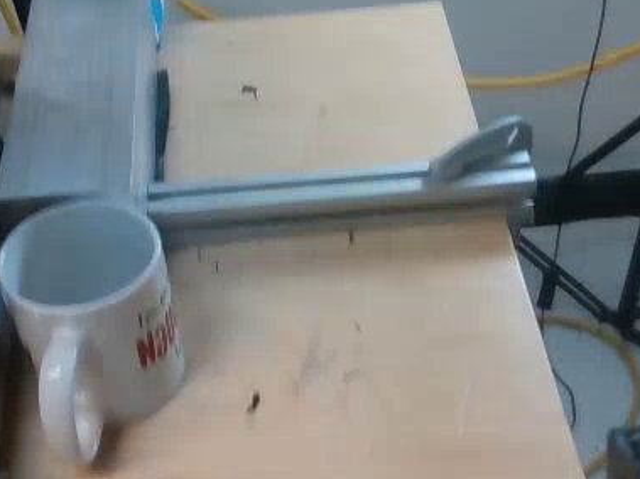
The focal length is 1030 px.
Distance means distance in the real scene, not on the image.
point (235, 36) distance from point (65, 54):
17.9 cm.
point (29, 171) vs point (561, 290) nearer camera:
Point (29, 171).
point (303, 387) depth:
55.4 cm.
